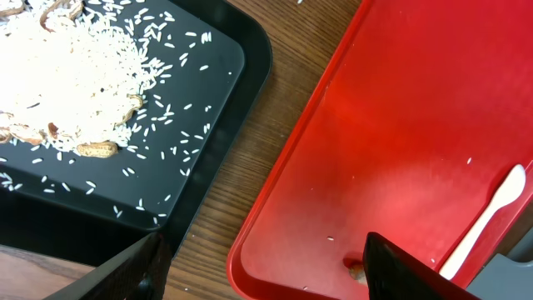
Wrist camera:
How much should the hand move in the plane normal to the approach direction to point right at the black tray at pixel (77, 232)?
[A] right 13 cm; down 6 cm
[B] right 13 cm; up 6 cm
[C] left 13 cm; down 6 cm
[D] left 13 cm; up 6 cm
C
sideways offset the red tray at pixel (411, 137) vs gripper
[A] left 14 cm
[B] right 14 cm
B
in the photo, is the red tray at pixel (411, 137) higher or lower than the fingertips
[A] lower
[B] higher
B
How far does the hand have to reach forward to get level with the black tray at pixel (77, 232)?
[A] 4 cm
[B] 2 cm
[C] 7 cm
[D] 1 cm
C
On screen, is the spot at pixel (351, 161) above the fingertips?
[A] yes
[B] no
A
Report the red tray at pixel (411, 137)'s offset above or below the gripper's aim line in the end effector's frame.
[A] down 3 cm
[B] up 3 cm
A
